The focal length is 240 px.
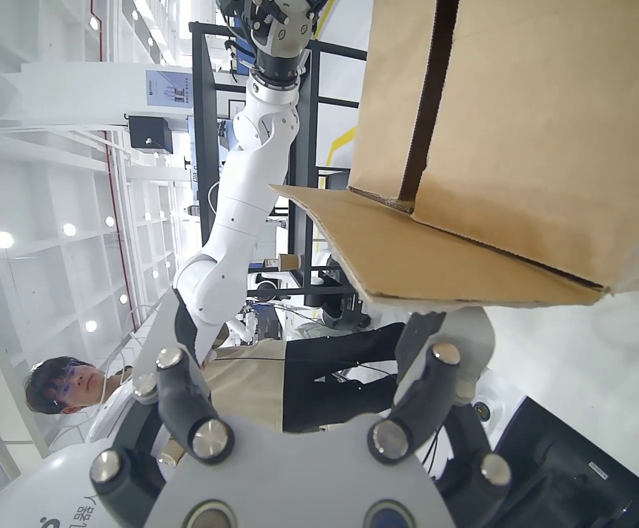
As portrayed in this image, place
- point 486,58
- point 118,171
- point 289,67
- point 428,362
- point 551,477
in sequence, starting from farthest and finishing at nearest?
1. point 118,171
2. point 551,477
3. point 289,67
4. point 486,58
5. point 428,362

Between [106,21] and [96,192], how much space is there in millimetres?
2586

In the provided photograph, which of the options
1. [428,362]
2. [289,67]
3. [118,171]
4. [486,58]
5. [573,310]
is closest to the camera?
[428,362]

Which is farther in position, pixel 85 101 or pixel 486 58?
pixel 85 101

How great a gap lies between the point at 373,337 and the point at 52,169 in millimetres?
4717

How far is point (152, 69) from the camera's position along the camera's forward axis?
2.57 m

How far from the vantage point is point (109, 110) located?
2684 millimetres

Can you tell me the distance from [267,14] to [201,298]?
15.64 inches

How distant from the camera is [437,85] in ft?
0.61

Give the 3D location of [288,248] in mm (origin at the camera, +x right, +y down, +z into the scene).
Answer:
(-103, -65, 1069)

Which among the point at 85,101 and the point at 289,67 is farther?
the point at 85,101

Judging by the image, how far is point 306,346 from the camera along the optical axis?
3.816 ft

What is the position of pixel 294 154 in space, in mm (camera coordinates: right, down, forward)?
(-69, -439, 958)

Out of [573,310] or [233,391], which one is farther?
[233,391]

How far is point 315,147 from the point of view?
0.76 meters

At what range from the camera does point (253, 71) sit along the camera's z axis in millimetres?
323

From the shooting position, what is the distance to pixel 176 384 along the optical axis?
7.0 centimetres

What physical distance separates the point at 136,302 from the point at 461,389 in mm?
5682

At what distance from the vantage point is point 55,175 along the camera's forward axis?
3197 mm

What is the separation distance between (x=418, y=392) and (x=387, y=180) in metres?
0.21

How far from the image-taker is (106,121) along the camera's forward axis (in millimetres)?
2723

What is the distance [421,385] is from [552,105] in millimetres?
143

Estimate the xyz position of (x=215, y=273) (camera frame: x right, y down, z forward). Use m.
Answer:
(-0.164, 0.016, 0.412)
